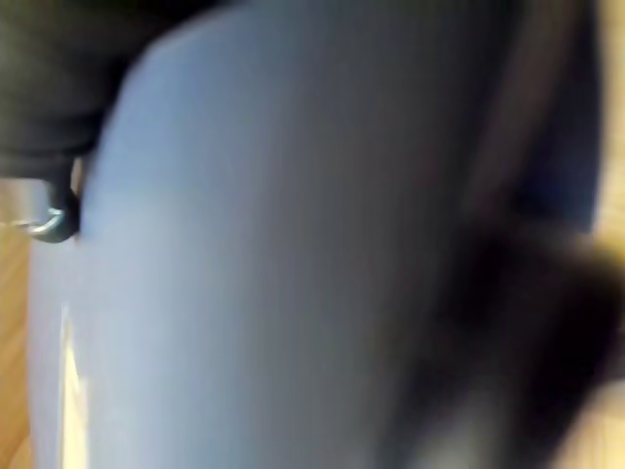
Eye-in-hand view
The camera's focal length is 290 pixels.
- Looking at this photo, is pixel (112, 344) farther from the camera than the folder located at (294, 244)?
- yes
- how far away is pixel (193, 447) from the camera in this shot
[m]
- 0.093 m
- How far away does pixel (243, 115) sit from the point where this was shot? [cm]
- 8.4 cm
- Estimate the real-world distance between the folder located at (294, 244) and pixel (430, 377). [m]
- 0.054 m
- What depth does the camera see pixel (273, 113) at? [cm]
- 9.9 cm
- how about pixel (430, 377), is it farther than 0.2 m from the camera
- no
